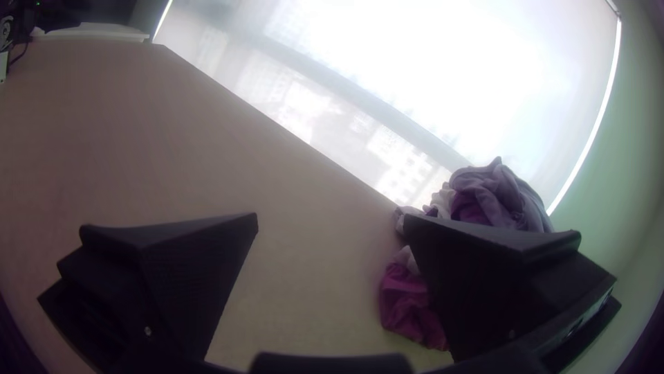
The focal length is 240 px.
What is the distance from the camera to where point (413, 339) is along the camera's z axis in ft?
0.678

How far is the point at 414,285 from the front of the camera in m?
0.258

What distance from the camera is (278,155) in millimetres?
458

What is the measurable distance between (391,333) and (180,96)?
22.42 inches

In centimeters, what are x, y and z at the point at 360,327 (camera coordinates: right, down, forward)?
(3.0, 18.1, 20.7)

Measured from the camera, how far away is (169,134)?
0.309m

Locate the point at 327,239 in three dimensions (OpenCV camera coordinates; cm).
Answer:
(-0.7, 11.2, 31.6)

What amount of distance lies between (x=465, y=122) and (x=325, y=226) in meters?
0.500

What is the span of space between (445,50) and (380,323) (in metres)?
0.658

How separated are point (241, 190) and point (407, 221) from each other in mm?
259

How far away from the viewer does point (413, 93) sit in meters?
0.616

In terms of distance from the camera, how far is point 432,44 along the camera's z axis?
57.6 centimetres

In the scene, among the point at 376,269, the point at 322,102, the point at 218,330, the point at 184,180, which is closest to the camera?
the point at 218,330

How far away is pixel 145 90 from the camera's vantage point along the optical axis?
36.5 cm

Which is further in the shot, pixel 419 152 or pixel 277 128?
pixel 419 152

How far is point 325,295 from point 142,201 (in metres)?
0.223

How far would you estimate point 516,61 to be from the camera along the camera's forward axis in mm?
505

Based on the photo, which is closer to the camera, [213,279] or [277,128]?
[213,279]

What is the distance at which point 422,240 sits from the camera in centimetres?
8.8

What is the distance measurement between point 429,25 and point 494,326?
717 millimetres

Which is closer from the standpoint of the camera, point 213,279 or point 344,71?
point 213,279

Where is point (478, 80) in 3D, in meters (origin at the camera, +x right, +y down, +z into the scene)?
(0.414, -0.221, 0.555)

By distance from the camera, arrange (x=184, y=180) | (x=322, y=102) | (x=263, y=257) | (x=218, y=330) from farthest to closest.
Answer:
(x=322, y=102), (x=184, y=180), (x=263, y=257), (x=218, y=330)
